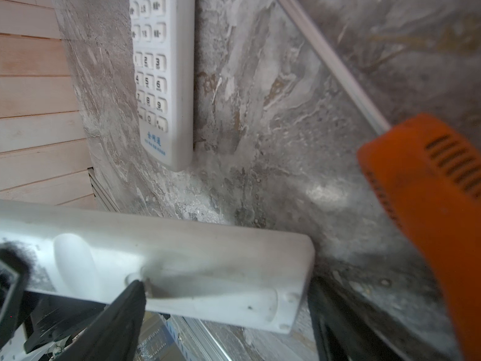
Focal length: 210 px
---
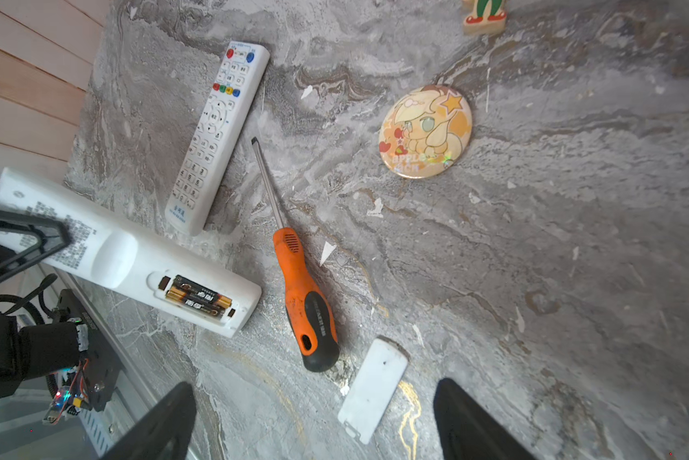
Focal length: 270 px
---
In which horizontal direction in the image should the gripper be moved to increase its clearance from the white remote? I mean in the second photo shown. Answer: right
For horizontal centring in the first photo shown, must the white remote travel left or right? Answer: right
